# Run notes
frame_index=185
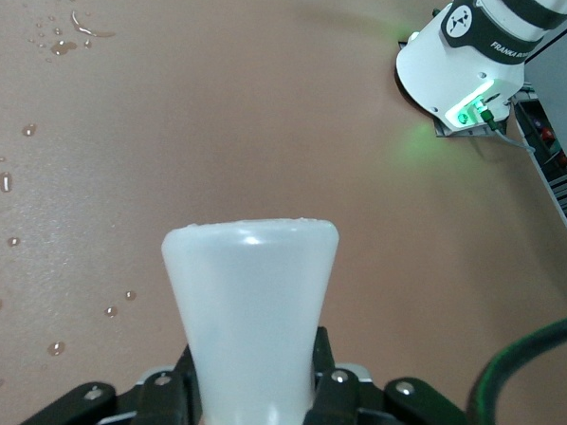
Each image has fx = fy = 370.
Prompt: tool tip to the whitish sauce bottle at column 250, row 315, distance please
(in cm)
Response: 4.4 centimeters

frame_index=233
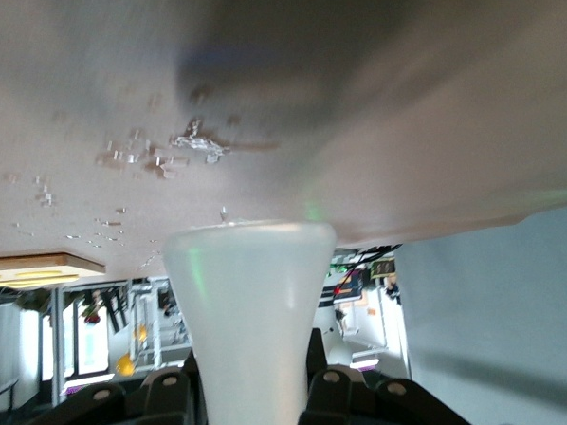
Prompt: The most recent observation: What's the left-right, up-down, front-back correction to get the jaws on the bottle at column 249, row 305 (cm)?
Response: Left by 0.1 centimeters, up by 3.2 centimeters, back by 3.6 centimeters

